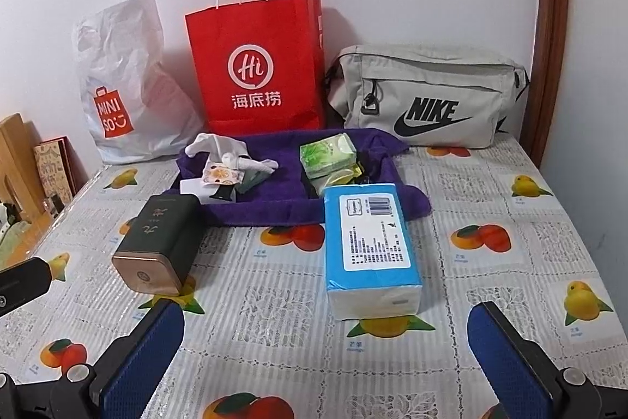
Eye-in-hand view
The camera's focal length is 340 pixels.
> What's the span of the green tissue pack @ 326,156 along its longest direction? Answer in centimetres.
7.9 cm
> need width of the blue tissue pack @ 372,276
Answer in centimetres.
8.8 cm
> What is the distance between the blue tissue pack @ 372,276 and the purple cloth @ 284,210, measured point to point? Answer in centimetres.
17.4 cm
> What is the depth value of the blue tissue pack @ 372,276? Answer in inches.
11.9 in
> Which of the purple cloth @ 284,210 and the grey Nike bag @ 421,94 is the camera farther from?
The grey Nike bag
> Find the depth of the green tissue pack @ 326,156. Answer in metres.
0.482 m
